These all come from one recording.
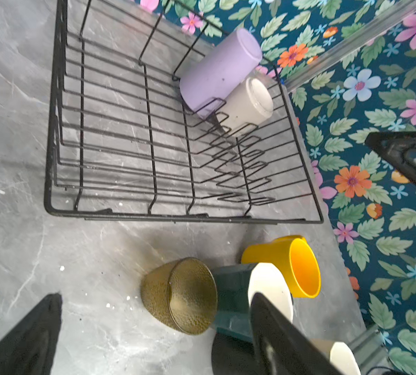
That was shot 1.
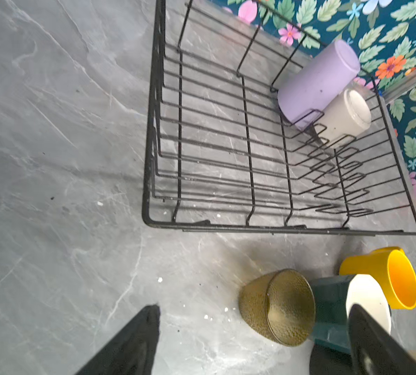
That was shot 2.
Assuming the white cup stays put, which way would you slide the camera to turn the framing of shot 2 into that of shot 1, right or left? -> right
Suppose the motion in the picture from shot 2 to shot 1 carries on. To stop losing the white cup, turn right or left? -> left
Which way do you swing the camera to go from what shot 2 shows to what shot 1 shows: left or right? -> right
